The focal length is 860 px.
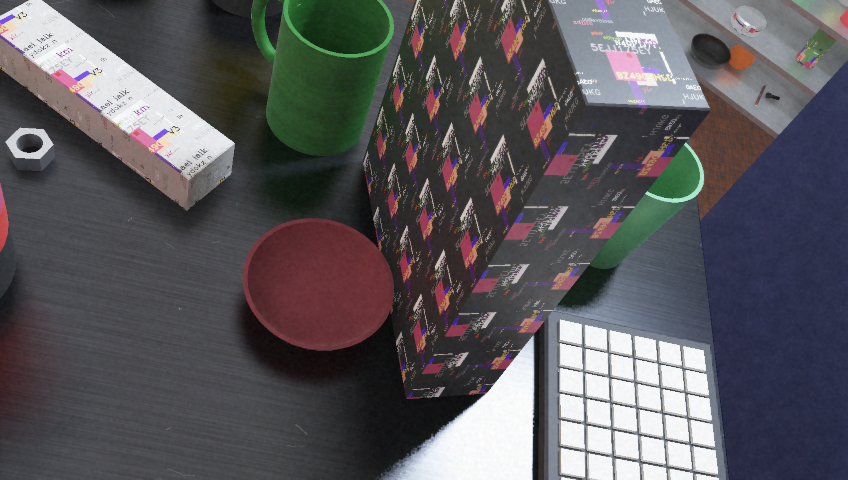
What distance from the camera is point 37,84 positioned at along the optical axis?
0.599 meters

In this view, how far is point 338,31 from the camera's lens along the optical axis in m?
0.642

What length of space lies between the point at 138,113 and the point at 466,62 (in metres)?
0.254

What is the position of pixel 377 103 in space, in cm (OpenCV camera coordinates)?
(-3.8, -11.0, 69.4)

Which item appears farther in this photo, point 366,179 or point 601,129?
point 366,179

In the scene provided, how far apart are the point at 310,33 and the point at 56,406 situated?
0.316m

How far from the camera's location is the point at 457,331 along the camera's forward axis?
48.2 cm

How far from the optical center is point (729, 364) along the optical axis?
871mm

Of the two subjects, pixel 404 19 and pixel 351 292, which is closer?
pixel 351 292

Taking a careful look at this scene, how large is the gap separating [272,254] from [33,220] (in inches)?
6.10

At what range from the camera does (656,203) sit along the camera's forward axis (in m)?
0.575

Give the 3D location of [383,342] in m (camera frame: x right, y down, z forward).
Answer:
(-0.027, 0.069, 0.576)

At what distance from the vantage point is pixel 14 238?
0.548 m

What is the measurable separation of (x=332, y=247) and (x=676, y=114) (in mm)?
302

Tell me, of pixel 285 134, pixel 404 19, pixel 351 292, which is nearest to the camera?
pixel 351 292

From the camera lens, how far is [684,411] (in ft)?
1.929

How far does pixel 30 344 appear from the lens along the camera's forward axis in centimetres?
51.3

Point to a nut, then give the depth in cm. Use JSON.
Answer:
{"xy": [30, 140], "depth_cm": 58.3}

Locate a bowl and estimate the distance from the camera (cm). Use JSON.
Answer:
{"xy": [318, 284], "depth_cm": 58.3}
